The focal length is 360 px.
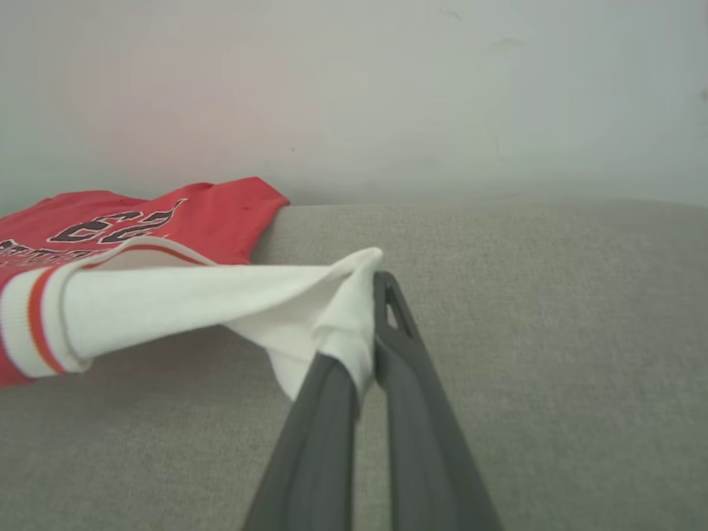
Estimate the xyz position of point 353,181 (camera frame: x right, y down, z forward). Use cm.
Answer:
(-0.1, -10.5, 44.5)

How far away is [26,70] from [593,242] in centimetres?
58.5

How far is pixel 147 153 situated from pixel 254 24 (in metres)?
0.223

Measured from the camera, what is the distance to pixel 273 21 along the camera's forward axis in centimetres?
32.4

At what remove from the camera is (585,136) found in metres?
0.362

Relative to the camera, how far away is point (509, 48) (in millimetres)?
313

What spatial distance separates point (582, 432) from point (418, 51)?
32.5cm

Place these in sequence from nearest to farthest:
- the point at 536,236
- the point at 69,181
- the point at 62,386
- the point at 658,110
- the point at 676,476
the point at 676,476 < the point at 62,386 < the point at 536,236 < the point at 658,110 < the point at 69,181

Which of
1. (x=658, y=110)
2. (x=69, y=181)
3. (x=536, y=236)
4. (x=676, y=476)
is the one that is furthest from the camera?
(x=69, y=181)

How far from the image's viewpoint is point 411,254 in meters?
0.256

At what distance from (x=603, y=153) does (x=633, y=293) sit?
0.232 m

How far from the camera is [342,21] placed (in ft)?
1.038

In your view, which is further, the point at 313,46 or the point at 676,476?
the point at 313,46

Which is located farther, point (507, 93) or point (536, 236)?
point (507, 93)

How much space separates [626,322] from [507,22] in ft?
0.866

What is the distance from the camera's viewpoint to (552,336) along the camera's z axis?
200mm

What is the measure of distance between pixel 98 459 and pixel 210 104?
13.67 inches

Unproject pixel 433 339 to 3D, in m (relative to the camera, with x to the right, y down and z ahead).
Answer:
(0.045, 0.043, 0.207)

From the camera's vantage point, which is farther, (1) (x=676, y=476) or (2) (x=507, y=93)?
(2) (x=507, y=93)

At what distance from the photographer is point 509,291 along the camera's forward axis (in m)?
0.224

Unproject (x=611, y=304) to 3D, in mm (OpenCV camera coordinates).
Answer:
(155, 24, 210)

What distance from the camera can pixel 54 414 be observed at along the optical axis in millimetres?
202

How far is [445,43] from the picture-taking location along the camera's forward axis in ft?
1.045
